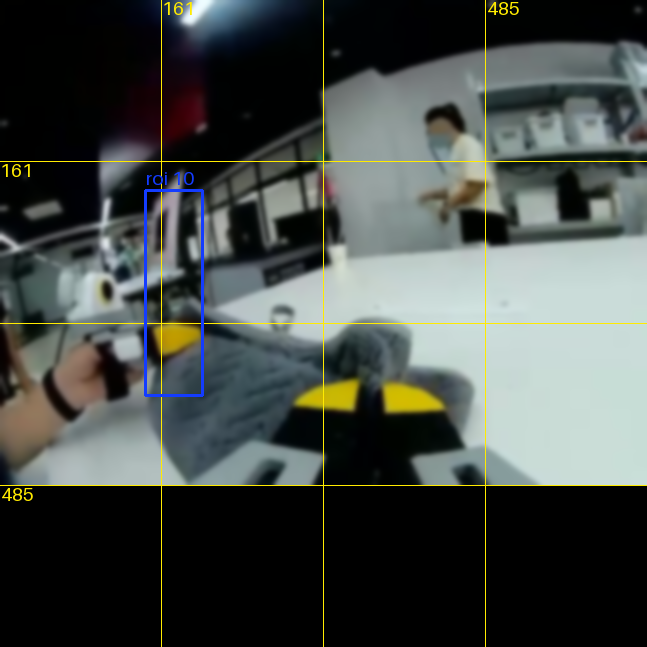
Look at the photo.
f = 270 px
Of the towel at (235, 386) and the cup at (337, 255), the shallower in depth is the towel.
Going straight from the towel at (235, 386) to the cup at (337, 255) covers 82 cm.
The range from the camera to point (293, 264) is 248 cm.
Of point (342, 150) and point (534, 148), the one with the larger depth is point (342, 150).
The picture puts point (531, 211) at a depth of 160 cm.
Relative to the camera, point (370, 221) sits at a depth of 271 cm.
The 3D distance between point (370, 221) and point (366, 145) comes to 80 cm.
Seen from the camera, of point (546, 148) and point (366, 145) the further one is point (366, 145).
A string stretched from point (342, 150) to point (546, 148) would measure 201 cm.
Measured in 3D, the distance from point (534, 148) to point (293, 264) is 231 cm.
